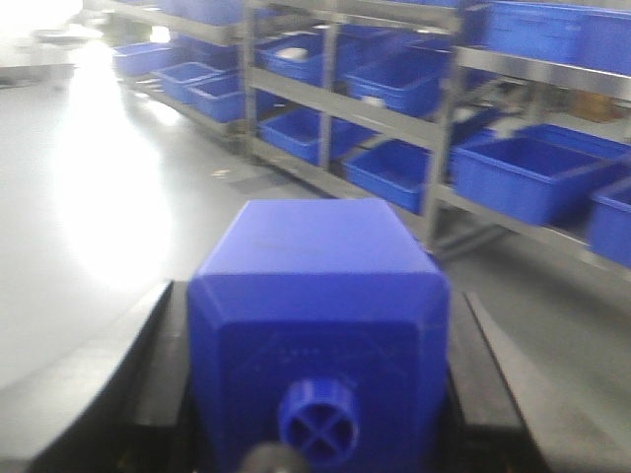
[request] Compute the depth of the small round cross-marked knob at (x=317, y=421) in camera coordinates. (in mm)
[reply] ~75 mm.
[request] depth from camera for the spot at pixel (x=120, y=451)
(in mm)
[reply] ~76 mm.
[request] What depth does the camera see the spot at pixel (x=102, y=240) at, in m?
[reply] ~2.244 m.
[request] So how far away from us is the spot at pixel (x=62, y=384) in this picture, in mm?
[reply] ~73 mm.
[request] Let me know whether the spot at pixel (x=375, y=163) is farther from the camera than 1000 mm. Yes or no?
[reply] Yes.
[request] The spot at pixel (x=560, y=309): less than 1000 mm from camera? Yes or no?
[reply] No.
